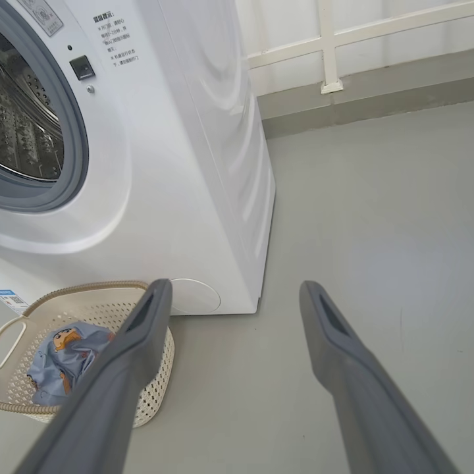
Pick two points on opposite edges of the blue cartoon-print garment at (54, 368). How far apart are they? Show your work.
Actual span: about 14.8 cm
Opposite edges: (33, 397), (89, 324)
Span in pixels = sqrt((89 - 33)^2 + (397 - 324)^2) = 92 px
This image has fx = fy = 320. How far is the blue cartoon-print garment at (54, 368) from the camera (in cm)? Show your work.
Distance from the camera = focal length * actual span / span in pixels = 320 * 14.8 / 92 = 51.5 cm
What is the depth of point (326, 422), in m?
0.410
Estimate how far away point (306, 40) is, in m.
0.992
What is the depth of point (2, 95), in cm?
57.3
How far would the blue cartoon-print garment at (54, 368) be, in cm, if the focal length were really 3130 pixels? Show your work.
Distance from the camera = focal length * actual span / span in pixels = 3130 * 14.8 / 92 = 503.5 cm
